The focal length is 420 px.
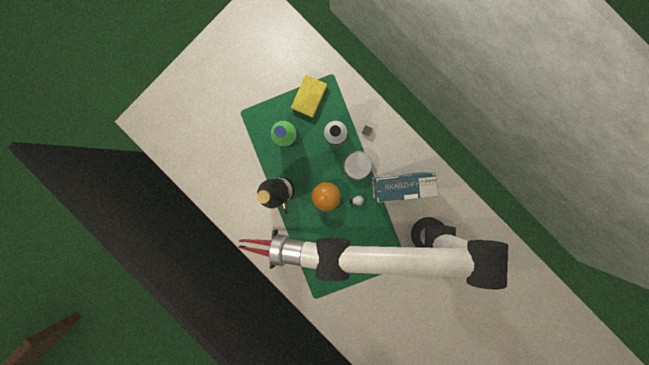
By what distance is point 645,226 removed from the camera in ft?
3.915

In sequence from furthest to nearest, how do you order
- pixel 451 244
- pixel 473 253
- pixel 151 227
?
pixel 151 227
pixel 451 244
pixel 473 253

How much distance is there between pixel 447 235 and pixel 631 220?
0.629 metres

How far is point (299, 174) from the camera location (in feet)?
4.138

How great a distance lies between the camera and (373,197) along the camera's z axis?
1245 mm

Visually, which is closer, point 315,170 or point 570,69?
point 570,69

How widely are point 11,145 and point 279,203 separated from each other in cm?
65.8

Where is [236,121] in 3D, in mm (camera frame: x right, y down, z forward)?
(-266, -185, 1265)

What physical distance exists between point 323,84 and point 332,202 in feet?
1.124

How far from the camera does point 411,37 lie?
4.903 feet

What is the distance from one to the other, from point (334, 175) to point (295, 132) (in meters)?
0.203

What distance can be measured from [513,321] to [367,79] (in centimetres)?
128.4

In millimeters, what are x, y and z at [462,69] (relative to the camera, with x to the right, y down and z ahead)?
(446, -366, 1354)

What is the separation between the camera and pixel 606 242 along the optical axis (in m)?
1.538

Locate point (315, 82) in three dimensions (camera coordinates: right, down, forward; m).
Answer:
(-0.026, -0.291, 1.214)

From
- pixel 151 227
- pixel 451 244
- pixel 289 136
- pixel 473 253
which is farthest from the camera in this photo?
pixel 151 227

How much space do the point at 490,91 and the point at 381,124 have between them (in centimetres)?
37.7

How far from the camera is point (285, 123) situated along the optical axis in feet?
3.617

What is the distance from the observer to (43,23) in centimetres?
213.2

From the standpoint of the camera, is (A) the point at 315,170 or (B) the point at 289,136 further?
(A) the point at 315,170

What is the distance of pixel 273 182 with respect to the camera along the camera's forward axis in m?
1.060

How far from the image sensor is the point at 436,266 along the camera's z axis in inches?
34.56

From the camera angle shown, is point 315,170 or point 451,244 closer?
point 451,244
